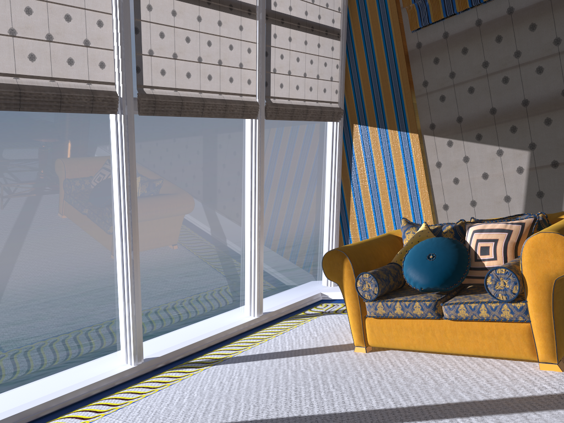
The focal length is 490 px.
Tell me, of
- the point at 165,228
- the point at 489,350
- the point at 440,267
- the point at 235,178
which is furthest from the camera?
the point at 235,178

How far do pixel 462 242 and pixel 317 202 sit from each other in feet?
91.1

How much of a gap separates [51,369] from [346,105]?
75.6ft

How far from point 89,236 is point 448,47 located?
22.9m

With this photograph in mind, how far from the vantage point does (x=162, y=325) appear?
26822 mm

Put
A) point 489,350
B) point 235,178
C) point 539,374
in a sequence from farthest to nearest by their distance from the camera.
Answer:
point 235,178 > point 489,350 > point 539,374

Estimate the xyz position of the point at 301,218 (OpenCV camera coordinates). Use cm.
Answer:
(54, 14, 3107)

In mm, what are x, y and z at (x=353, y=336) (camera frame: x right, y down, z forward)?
(474, 935, 3803)

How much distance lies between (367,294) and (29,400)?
530 centimetres

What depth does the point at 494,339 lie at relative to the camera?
3055 mm

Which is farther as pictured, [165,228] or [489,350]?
[165,228]

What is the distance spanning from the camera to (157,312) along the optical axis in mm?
26610

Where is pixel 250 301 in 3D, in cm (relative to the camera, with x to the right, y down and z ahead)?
(-46, 93, 536)

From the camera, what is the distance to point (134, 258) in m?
4.06

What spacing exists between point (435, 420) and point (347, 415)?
0.49 metres

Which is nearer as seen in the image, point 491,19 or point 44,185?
point 491,19

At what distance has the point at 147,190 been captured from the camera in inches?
1042

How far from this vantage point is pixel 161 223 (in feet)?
87.8

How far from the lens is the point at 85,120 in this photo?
2508cm

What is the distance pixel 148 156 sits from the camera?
87.6ft

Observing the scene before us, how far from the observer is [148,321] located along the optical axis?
2635cm

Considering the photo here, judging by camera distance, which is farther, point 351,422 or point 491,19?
point 491,19

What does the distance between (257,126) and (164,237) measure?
2295cm
